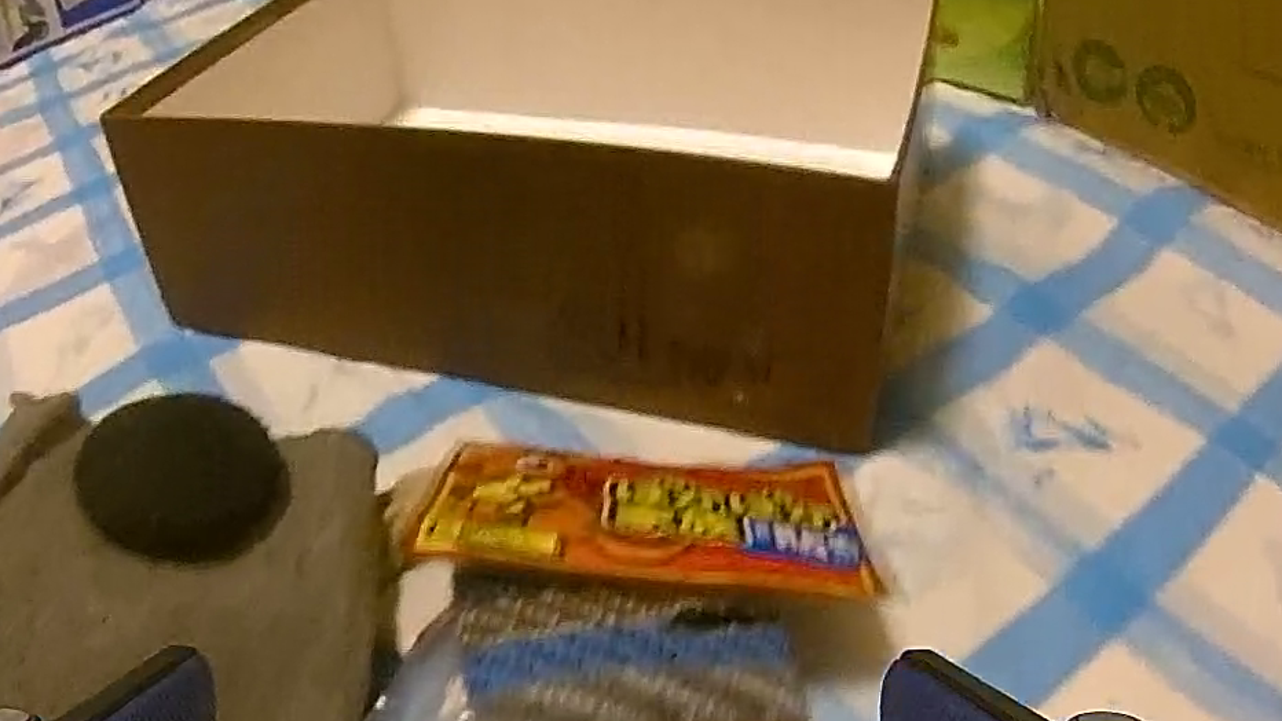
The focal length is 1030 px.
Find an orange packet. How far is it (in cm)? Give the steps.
Location: (500, 505)
Endpoints: (427, 498), (858, 531)
Size in pixels = sqrt((858 - 427)^2 + (531 - 498)^2) = 432 px
True size ≈ 14.0 cm
Depth = focal length * true size / size in pixels = 1030 * 14.0 / 432 = 33.4 cm
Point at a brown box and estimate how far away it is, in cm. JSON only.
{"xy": [630, 176], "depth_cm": 33.6}
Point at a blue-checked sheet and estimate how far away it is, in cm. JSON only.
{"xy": [1172, 475], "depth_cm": 34.4}
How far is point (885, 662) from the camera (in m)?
0.307
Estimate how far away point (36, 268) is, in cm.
56.4
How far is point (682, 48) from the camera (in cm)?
54.8
